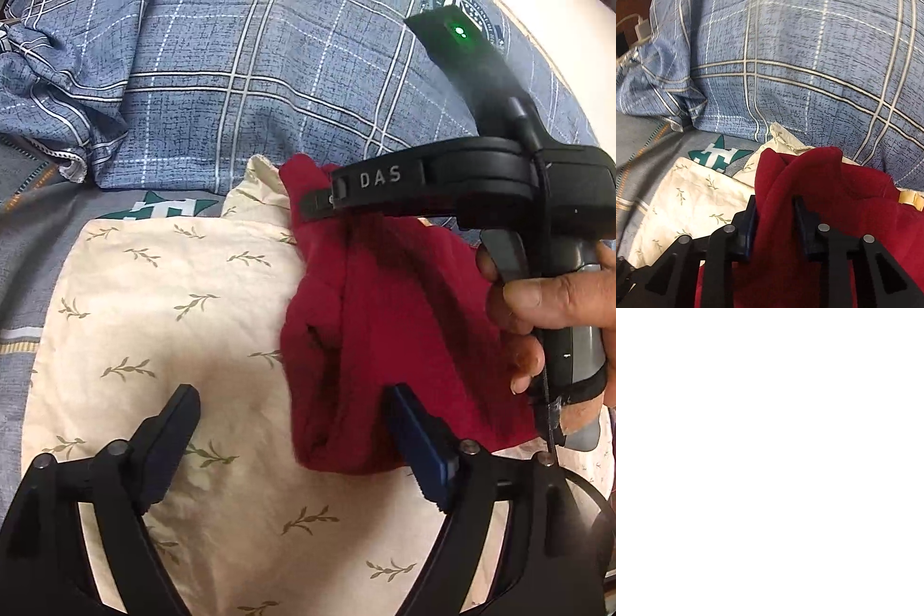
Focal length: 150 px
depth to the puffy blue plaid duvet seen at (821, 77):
124 millimetres
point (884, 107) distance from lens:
107 millimetres
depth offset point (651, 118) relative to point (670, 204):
37 millimetres
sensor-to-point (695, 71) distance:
187 millimetres
